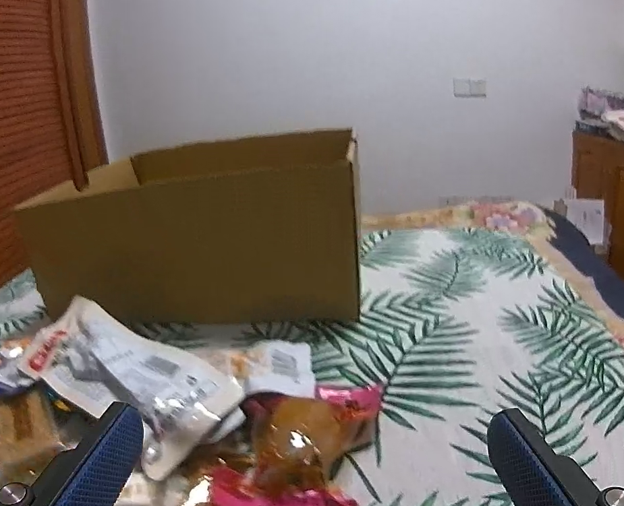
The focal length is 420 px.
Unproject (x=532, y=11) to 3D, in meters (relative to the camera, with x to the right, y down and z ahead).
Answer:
(1.110, -1.266, 1.643)

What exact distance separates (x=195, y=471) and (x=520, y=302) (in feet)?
0.917

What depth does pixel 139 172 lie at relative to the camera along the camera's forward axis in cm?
53.5

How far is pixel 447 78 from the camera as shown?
73.18 inches

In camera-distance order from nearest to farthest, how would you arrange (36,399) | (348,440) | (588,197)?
(348,440) → (36,399) → (588,197)

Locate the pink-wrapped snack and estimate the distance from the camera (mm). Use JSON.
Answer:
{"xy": [287, 468], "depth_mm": 160}

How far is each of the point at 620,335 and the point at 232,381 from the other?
2.505ft

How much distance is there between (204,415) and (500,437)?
5.83 inches

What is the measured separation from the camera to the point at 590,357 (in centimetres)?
23.8

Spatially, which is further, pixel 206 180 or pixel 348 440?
pixel 206 180

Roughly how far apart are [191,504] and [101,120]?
2392mm

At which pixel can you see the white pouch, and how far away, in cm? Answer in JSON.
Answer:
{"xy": [125, 374], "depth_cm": 21.4}

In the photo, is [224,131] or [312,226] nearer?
[312,226]

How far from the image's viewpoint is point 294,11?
180.1cm

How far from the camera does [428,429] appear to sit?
207 mm

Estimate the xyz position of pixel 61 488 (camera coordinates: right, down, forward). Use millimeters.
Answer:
(-51, 46, 63)

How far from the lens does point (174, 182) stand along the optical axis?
0.284m

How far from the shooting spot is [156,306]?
1.102 feet

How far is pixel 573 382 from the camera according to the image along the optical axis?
0.721 feet
